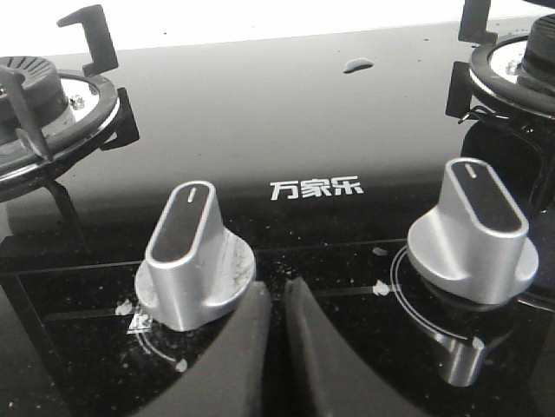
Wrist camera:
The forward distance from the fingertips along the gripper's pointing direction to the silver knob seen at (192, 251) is 2.5 centimeters.
